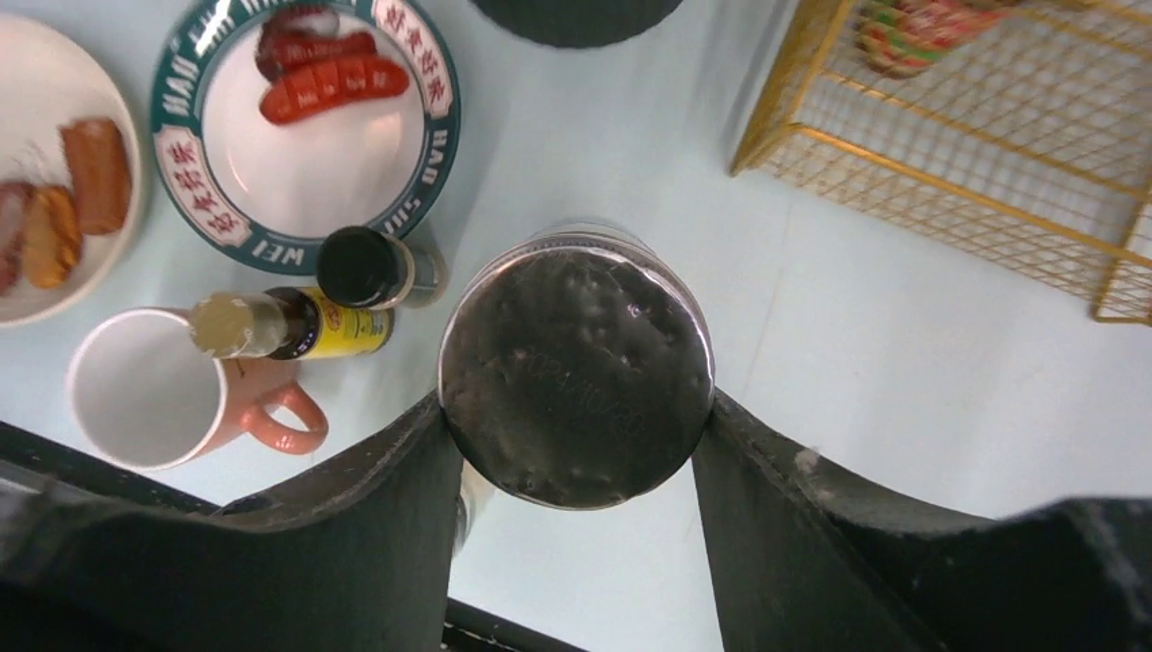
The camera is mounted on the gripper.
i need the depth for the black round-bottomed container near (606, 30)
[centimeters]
~36.6 cm.

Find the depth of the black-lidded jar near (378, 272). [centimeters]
~28.3 cm.

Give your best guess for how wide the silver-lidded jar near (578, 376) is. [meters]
~0.056 m.

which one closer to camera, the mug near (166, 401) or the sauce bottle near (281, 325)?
The sauce bottle.

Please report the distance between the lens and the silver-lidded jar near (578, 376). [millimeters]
~118 mm.

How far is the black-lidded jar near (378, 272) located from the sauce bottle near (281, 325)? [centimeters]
~5.0 cm.

